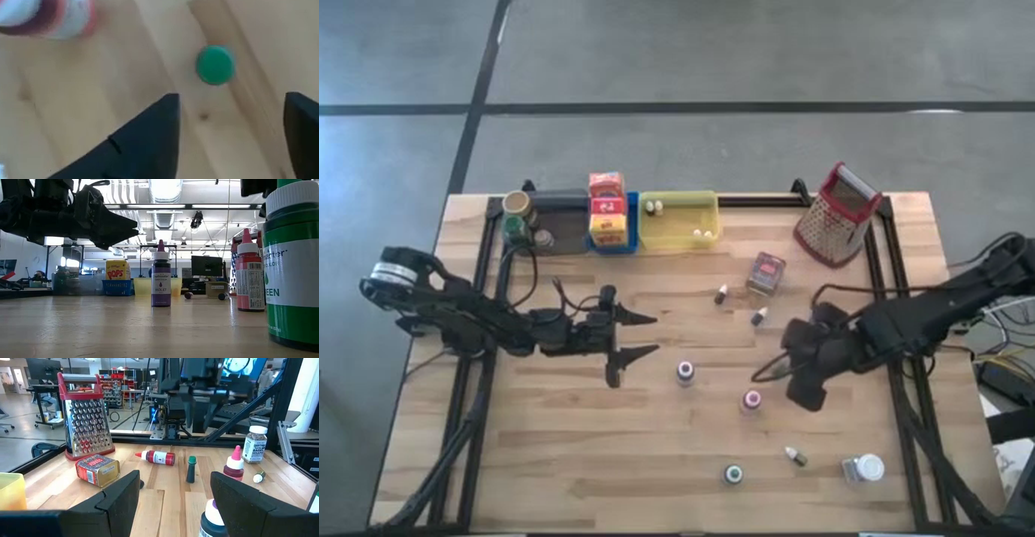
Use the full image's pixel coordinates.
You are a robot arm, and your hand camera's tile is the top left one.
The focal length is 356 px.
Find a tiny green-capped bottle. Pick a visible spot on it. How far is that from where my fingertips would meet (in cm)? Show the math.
Where the fingertips would meet: at (239, 114), depth ~ 10.9 cm
Tiny green-capped bottle: at (213, 65), depth ~ 17.5 cm
Ahead = object depth - fingertip depth = 17.5 - 10.9 = 6.6 cm
Right of the fingertips ~ -0.6 cm
Down from the fingertips ~ -1.3 cm
Distance = sqrt(ahead**2 + right**2 + down**2) = sqrt(6.6**2 + (-0.6)**2 + (-1.3)**2) = 6.8 cm
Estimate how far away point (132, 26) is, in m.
0.234
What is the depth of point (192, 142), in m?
0.234
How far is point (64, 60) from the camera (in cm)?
23.3
